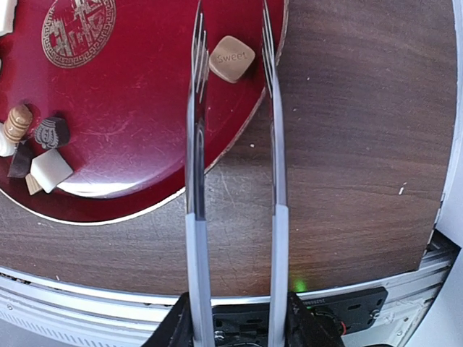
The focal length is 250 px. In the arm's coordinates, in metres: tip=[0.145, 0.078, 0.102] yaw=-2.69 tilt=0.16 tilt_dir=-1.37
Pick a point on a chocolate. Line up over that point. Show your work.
Chocolate: pixel (52, 133)
Going straight down, the gripper lands at: (233, 209)
Error right in the picture ≈ -0.131 m
Error up in the picture ≈ 0.069 m
Picture right, in the arm's axes = (cos(yaw), sin(yaw)) = (cos(-2.69), sin(-2.69)) = (-0.900, -0.436)
Picture up, in the arm's axes = (-sin(yaw), cos(yaw)) = (0.436, -0.900)
Move = error right * picture right + error up * picture up = -0.131 * (-0.900, -0.436) + 0.069 * (0.436, -0.900) = (0.148, -0.005) m
Target = tip + move = (0.145, 0.078) + (0.148, -0.005) = (0.293, 0.073) m
Distance to move = sqrt(0.148^2 + (-0.005)^2) = 0.148 m
Lined up before moving (within 0.02 m)? 0.148 >= 0.02, so no
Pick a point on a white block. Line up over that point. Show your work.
White block: pixel (51, 169)
Going straight down, the gripper lands at: (233, 209)
Error right in the picture ≈ -0.135 m
Error up in the picture ≈ 0.043 m
Picture right, in the arm's axes = (cos(yaw), sin(yaw)) = (cos(-2.69), sin(-2.69)) = (-0.900, -0.436)
Picture up, in the arm's axes = (-sin(yaw), cos(yaw)) = (0.436, -0.900)
Move = error right * picture right + error up * picture up = -0.135 * (-0.900, -0.436) + 0.043 * (0.436, -0.900) = (0.140, 0.020) m
Target = tip + move = (0.145, 0.078) + (0.140, 0.020) = (0.285, 0.098) m
Distance to move = sqrt(0.140^2 + 0.020^2) = 0.141 m
Lined up before moving (within 0.02 m)? 0.141 >= 0.02, so no
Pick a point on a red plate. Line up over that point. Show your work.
Red plate: pixel (103, 63)
Going straight down, the gripper lands at: (233, 209)
Error right in the picture ≈ -0.090 m
Error up in the picture ≈ 0.115 m
Picture right, in the arm's axes = (cos(yaw), sin(yaw)) = (cos(-2.69), sin(-2.69)) = (-0.900, -0.436)
Picture up, in the arm's axes = (-sin(yaw), cos(yaw)) = (0.436, -0.900)
Move = error right * picture right + error up * picture up = -0.090 * (-0.900, -0.436) + 0.115 * (0.436, -0.900) = (0.131, -0.064) m
Target = tip + move = (0.145, 0.078) + (0.131, -0.064) = (0.276, 0.014) m
Distance to move = sqrt(0.131^2 + (-0.064)^2) = 0.146 m
Lined up before moving (within 0.02 m)? 0.146 >= 0.02, so no
